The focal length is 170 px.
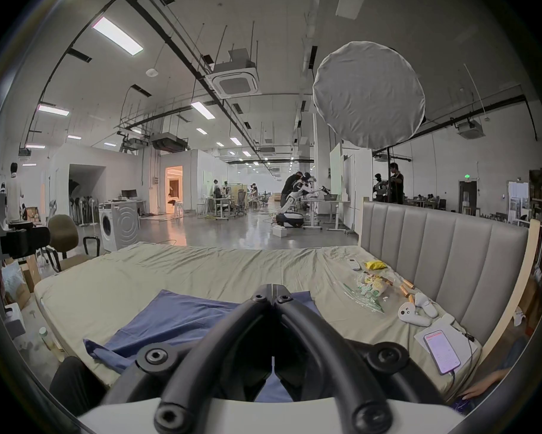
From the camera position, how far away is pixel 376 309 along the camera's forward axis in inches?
18.56

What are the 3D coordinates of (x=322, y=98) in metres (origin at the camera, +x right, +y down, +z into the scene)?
(0.390, -0.899, 1.035)

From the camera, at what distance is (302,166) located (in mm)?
7093

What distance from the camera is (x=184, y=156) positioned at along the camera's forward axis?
22.185 ft

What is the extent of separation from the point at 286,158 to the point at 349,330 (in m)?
7.521

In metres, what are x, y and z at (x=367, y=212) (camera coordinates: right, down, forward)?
(0.673, -0.027, 1.050)

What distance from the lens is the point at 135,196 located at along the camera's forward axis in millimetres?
5868

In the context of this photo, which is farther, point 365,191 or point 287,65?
point 287,65

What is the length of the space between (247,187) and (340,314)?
6.818 metres

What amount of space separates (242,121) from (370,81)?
8.060m

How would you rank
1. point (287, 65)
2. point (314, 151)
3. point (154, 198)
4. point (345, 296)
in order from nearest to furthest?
point (345, 296)
point (287, 65)
point (314, 151)
point (154, 198)

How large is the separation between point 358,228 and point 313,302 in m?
3.012

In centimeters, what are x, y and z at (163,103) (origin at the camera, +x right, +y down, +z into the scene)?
(-450.7, -471.4, 506.2)

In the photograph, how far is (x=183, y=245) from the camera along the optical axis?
2853 millimetres

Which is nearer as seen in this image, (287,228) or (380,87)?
(380,87)

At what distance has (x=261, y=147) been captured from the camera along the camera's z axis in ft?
24.911

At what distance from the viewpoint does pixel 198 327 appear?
0.420 meters

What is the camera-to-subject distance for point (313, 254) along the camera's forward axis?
1089 mm

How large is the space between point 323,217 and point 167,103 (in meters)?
7.699

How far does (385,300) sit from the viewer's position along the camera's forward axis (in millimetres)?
504

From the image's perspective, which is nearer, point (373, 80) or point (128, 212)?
point (373, 80)

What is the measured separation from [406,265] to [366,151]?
8.413 ft

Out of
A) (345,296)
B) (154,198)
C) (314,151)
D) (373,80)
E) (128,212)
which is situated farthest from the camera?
(154,198)
